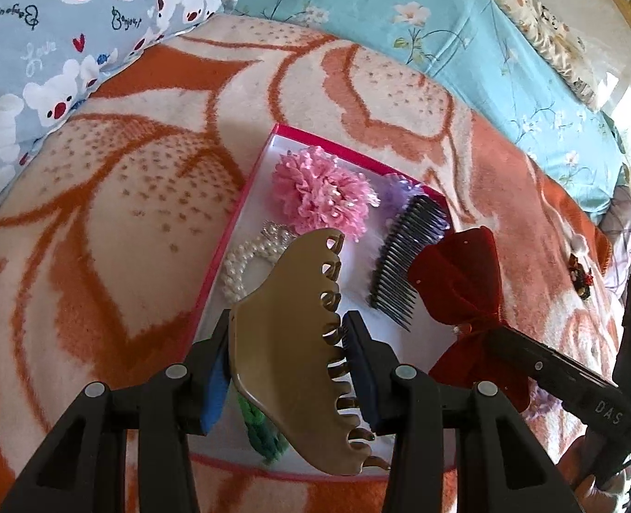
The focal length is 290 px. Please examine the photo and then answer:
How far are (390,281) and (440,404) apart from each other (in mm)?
171

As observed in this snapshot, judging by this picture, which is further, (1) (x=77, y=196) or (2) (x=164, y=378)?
(1) (x=77, y=196)

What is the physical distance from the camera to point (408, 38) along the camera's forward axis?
38.3cm

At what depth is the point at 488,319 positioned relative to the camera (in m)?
0.148

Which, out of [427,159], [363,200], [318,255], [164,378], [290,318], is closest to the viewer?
[164,378]

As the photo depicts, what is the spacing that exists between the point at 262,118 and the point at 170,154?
0.410 ft

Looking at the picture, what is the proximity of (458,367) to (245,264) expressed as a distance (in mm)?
155

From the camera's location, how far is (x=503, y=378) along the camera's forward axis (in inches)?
5.15

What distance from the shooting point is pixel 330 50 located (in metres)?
0.383

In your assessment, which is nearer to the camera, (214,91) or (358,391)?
(358,391)

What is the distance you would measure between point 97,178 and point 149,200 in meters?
0.058

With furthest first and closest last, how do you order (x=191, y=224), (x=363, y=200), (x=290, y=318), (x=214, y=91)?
1. (x=214, y=91)
2. (x=363, y=200)
3. (x=191, y=224)
4. (x=290, y=318)

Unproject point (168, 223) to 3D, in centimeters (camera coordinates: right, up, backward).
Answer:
(-11.0, 2.4, -19.2)

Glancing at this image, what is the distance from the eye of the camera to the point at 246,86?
0.315 meters

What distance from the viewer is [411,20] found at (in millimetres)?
352

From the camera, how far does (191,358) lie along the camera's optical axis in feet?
0.276

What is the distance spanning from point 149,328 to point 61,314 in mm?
65

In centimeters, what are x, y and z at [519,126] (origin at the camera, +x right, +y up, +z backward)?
(47.3, 28.2, -47.8)

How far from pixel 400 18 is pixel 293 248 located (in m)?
0.494

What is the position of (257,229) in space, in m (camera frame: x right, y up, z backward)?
(-0.044, 0.020, -0.213)

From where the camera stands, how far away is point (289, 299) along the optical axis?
0.372 feet

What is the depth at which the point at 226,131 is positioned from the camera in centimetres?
26.9

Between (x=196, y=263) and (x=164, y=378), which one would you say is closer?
(x=164, y=378)
